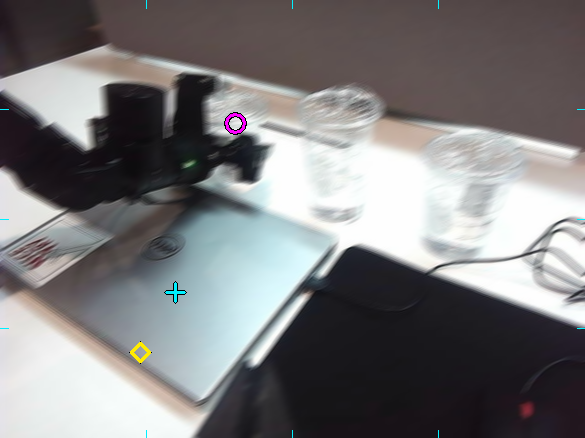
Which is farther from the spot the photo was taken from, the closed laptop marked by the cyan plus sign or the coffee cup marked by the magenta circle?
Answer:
Looks like the coffee cup.
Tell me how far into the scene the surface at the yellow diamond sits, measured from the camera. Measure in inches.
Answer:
About 14.2 inches.
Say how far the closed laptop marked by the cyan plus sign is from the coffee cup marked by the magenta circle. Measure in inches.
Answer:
Somewhere around 9.1 inches.
